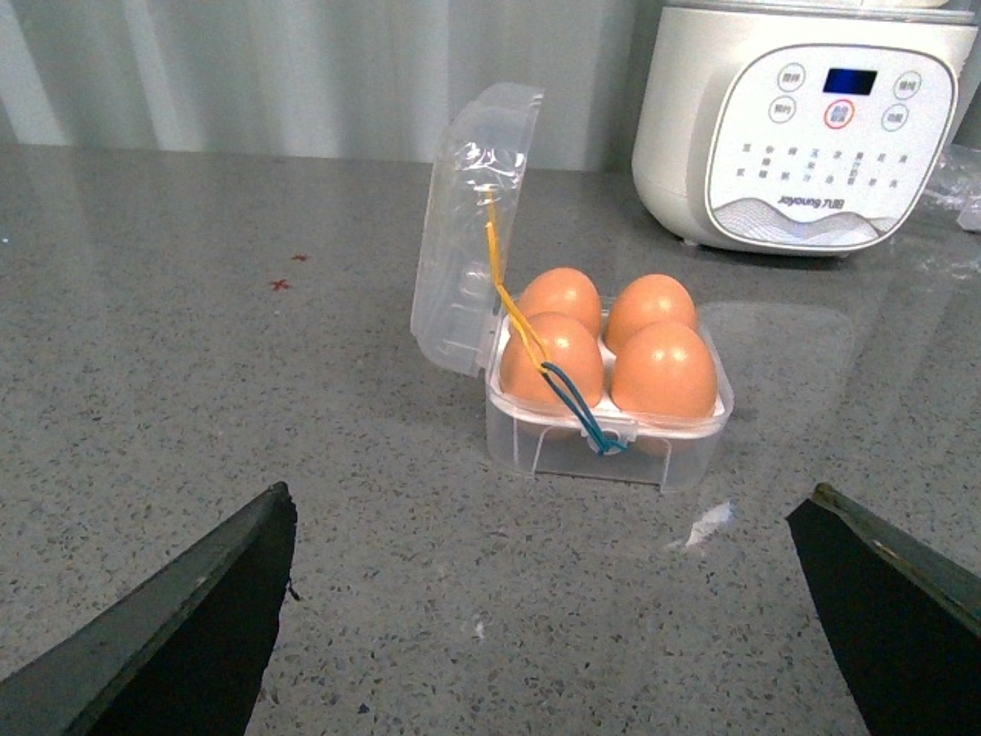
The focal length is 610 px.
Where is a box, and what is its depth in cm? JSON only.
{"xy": [462, 333], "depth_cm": 23.8}
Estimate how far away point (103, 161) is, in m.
0.631
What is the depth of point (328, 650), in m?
0.183
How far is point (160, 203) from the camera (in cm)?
52.5
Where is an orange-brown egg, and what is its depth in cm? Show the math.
Location: (655, 298)
Endpoints: (608, 322), (690, 296)
Apparent size = √((690 - 608)² + (322 - 296)²) = 86 px
True size ≈ 3.8 cm
Distance from the camera = focal length × true size / apparent size = 610 × 3.8 / 86 = 27.0 cm
